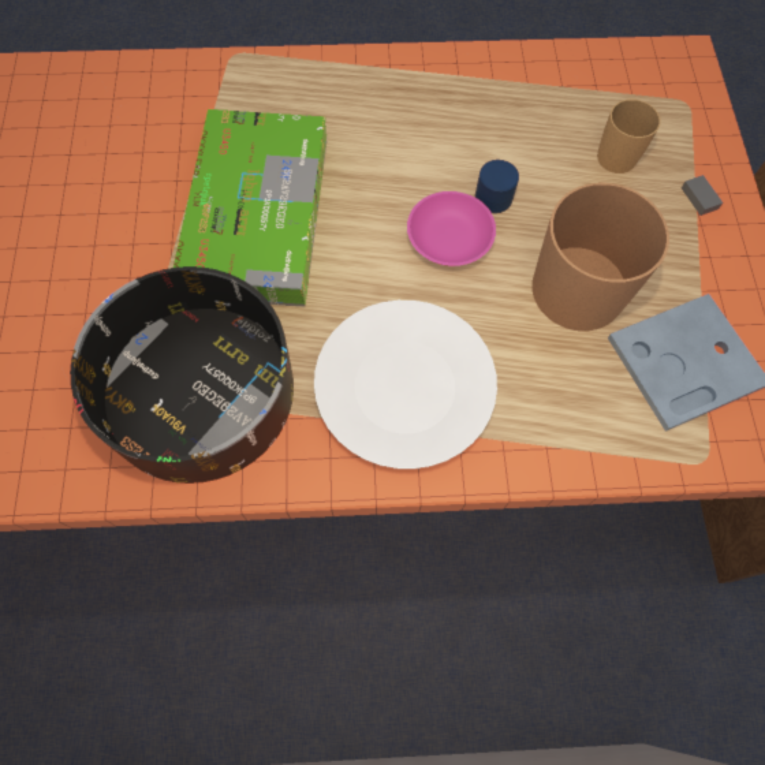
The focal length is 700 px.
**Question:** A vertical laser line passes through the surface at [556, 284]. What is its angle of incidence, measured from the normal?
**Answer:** about 87°

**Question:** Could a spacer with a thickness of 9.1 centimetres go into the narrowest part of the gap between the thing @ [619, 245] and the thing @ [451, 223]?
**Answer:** no

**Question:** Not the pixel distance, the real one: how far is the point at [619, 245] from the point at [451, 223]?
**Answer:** about 16.0 centimetres

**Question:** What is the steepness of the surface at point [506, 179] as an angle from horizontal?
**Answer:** about 1°

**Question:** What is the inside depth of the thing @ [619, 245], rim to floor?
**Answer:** about 8.8 centimetres

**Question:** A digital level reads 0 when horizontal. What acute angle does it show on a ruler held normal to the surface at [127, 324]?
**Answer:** about 1°

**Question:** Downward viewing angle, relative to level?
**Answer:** about 67°

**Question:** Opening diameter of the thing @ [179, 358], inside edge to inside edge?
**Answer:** about 16.4 centimetres

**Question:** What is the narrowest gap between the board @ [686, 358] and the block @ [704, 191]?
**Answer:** about 9.5 centimetres

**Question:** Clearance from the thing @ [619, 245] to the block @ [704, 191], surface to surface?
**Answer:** about 11.2 centimetres

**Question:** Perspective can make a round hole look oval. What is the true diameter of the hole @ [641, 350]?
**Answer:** about 1.7 centimetres

